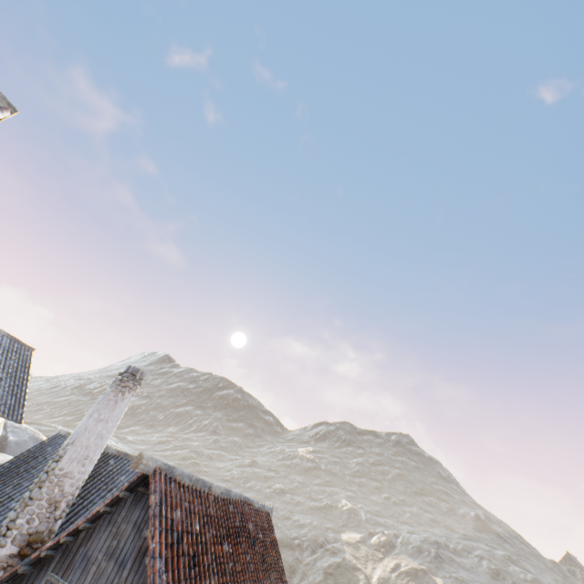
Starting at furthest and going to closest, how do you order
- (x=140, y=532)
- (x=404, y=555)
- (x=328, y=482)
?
(x=328, y=482)
(x=404, y=555)
(x=140, y=532)

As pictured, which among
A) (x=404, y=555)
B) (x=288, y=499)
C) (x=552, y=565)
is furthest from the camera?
(x=552, y=565)

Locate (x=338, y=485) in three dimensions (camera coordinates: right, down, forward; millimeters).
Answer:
(11044, 45571, 68625)

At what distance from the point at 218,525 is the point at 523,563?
80.8 meters

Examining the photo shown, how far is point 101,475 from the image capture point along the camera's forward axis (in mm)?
9398

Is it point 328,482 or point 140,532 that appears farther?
point 328,482

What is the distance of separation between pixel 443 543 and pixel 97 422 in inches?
2669

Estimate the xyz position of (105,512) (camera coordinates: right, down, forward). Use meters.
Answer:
(-4.00, 4.73, 6.26)

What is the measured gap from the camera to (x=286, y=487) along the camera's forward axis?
59.7 meters

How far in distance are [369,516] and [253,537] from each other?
59336mm

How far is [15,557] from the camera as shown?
6125 millimetres

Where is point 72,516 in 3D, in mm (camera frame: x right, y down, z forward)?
(-6042, 6193, 8039)

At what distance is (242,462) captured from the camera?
225 ft

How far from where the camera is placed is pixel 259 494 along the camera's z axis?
5425cm

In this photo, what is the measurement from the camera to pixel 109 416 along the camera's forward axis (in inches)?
316

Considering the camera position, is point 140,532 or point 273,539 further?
point 273,539

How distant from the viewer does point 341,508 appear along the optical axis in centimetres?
5541

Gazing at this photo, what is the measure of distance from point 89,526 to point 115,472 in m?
3.79

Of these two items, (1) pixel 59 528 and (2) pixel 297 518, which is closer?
(1) pixel 59 528

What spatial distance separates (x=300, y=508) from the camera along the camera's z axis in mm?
52094

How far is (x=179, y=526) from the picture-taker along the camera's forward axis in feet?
20.9

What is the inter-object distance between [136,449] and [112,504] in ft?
233

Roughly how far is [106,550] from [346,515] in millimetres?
60923
